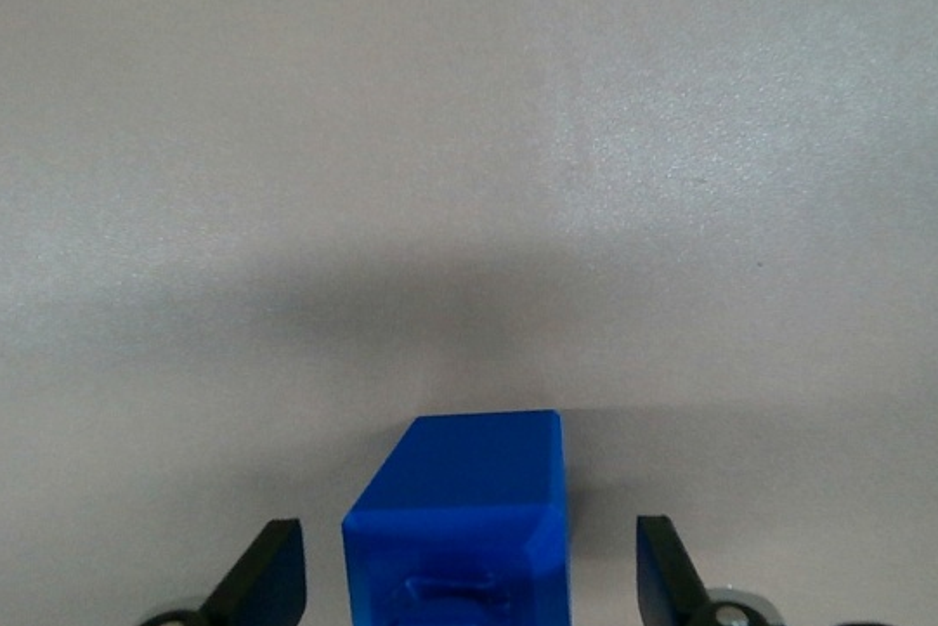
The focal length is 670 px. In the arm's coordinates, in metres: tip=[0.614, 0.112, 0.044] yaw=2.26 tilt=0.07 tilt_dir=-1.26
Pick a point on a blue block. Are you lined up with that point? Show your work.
Blue block: pixel (465, 560)
Where the gripper would land: (475, 521)
Offset right in the image: about 0.001 m
Offset up in the image: about 0.001 m
Image right, in the arm's axes = (cos(yaw), sin(yaw)) = (cos(2.26), sin(2.26)) = (-0.636, 0.772)
Image up, in the arm's axes = (-sin(yaw), cos(yaw)) = (-0.772, -0.636)
Move = offset right * image right + offset up * image up = 0.001 * (-0.636, 0.772) + 0.001 * (-0.772, -0.636) = (-0.001, 0.000) m
Goal = tip + move = (0.614, 0.112) + (-0.001, 0.000) = (0.613, 0.112) m
Distance to move = sqrt((-0.001)^2 + 0.000^2) = 0.001 m
Lined up (within 0.02 m)? 0.001 < 0.02, so yes
